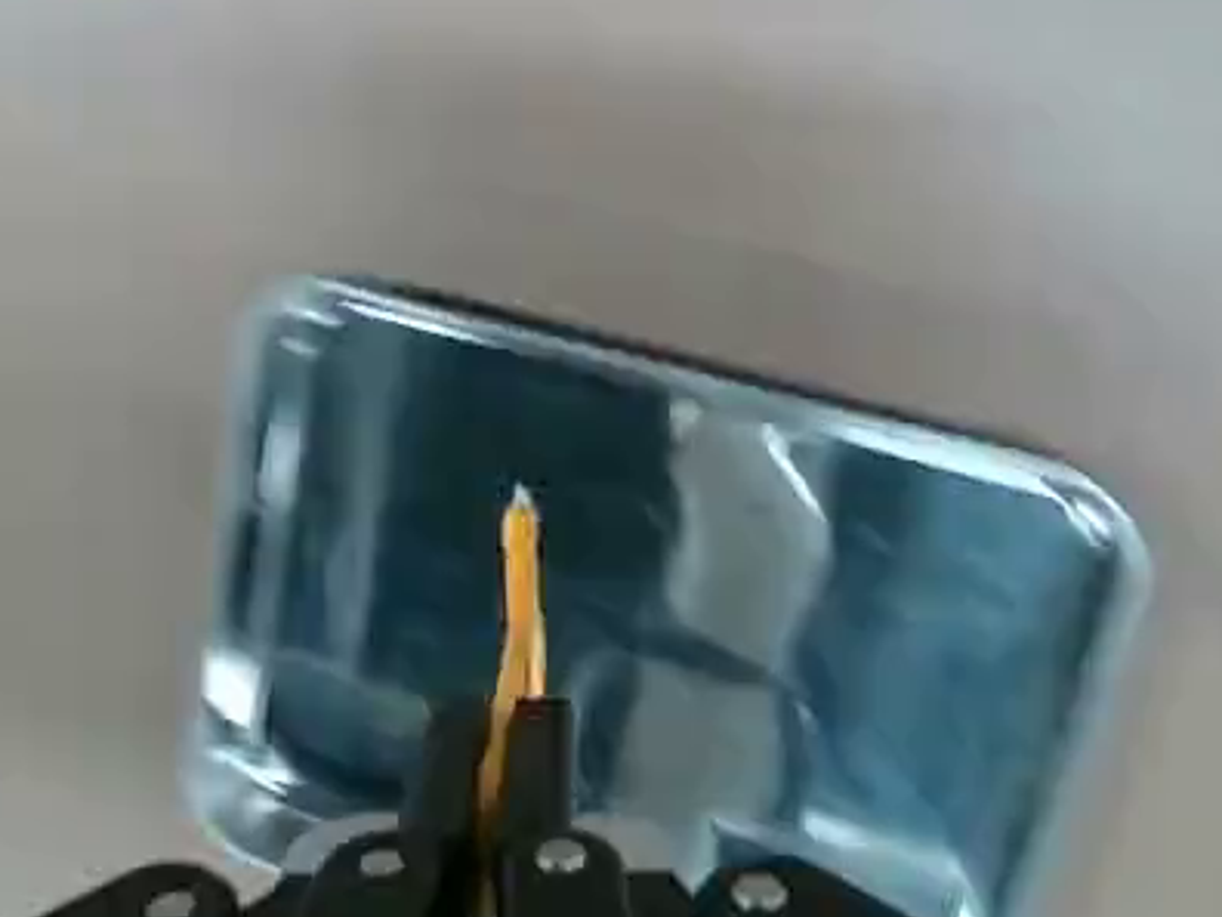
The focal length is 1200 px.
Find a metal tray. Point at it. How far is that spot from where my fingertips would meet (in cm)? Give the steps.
Where the fingertips would meet: at (509, 748), depth ≈ 15.6 cm
Metal tray: at (840, 625), depth ≈ 35.7 cm
Ahead = object depth - fingertip depth = 35.7 - 15.6 = 20.1 cm
Right of the fingertips ≈ 8.8 cm
Down from the fingertips ≈ 3.4 cm
Distance = sqrt(ahead^2 + right^2 + down^2) = sqrt(20.1^2 + 8.8^2 + 3.4^2) = 22.2 cm
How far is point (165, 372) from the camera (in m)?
0.405
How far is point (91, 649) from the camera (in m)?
0.433
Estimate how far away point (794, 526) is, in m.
0.356
